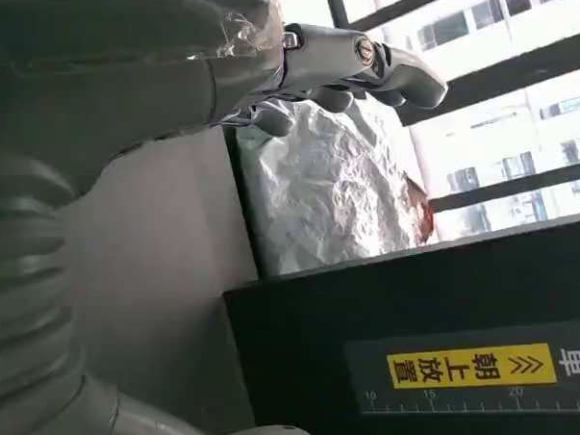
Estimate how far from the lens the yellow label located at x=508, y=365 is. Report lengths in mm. 238
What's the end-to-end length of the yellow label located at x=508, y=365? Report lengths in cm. 9.7
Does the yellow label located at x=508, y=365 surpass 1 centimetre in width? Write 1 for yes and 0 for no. 1
